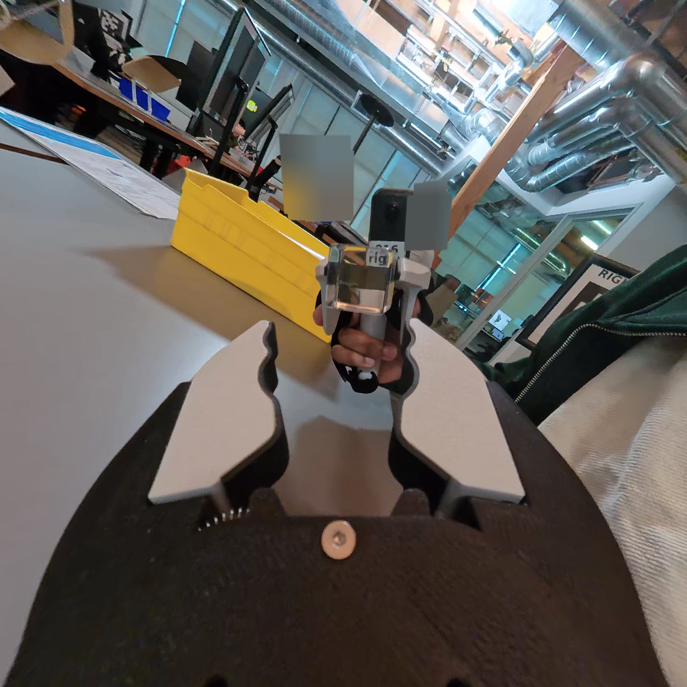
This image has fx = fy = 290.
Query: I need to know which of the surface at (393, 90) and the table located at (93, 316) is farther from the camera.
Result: The surface at (393, 90) is further.
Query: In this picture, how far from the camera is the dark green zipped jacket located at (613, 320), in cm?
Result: 27.4 cm from the camera.
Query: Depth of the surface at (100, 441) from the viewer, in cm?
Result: The surface at (100, 441) sits about 15.1 cm away.
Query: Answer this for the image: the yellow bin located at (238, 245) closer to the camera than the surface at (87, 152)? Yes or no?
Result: Yes.
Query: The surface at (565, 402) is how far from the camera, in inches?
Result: It's 11.7 in away.
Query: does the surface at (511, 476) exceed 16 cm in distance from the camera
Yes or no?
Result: No.
